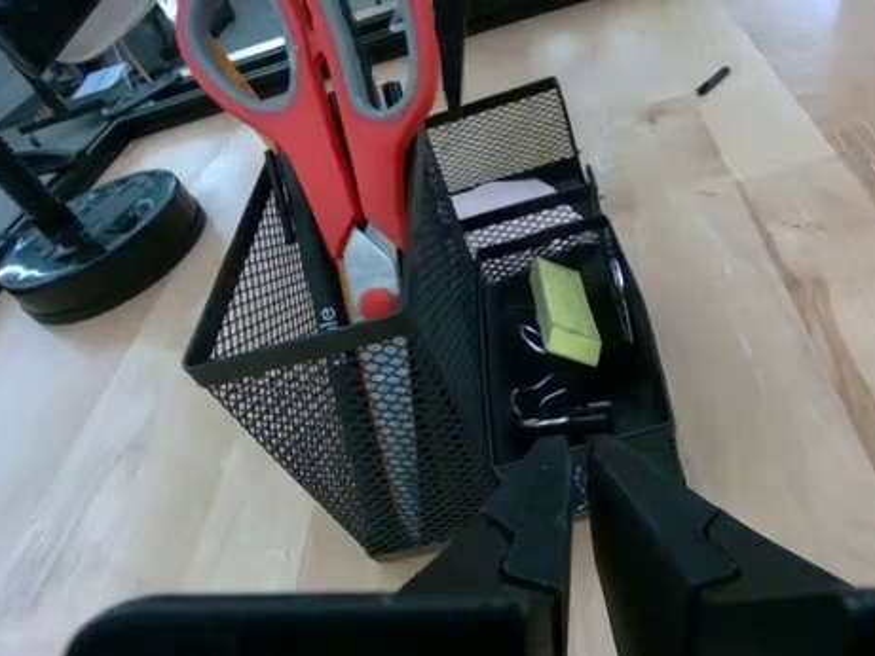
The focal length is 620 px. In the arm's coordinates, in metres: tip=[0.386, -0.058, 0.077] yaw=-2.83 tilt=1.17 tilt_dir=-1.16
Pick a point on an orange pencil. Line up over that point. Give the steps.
Orange pencil: pixel (211, 54)
Going straight down, the gripper lands at: (625, 634)
Error right in the picture ≈ -0.089 m
Error up in the picture ≈ 0.123 m
Picture right, in the arm's axes = (cos(yaw), sin(yaw)) = (cos(-2.83), sin(-2.83)) = (-0.952, -0.307)
Picture up, in the arm's axes = (-sin(yaw), cos(yaw)) = (0.307, -0.952)
Move = error right · picture right + error up · picture up = -0.089 · (-0.952, -0.307) + 0.123 · (0.307, -0.952) = (0.122, -0.090) m
Goal = tip + move = (0.386, -0.058) + (0.122, -0.090) = (0.508, -0.148) m
Length of the move = √(0.122² + (-0.090)²) = 0.152 m
Lined up to begin with (within 0.02 m)? 0.152 ≥ 0.02, so no
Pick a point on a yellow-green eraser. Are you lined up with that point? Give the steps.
Yellow-green eraser: pixel (564, 311)
Going straight down, the gripper lands at: (625, 634)
Error right in the picture ≈ -0.004 m
Error up in the picture ≈ 0.096 m
Picture right, in the arm's axes = (cos(yaw), sin(yaw)) = (cos(-2.83), sin(-2.83)) = (-0.952, -0.307)
Picture up, in the arm's axes = (-sin(yaw), cos(yaw)) = (0.307, -0.952)
Move = error right · picture right + error up · picture up = -0.004 · (-0.952, -0.307) + 0.096 · (0.307, -0.952) = (0.033, -0.090) m
Goal = tip + move = (0.386, -0.058) + (0.033, -0.090) = (0.419, -0.148) m
Length of the move = √(0.033² + (-0.090)²) = 0.096 m
Lined up (within 0.02 m)? 0.096 ≥ 0.02, so no
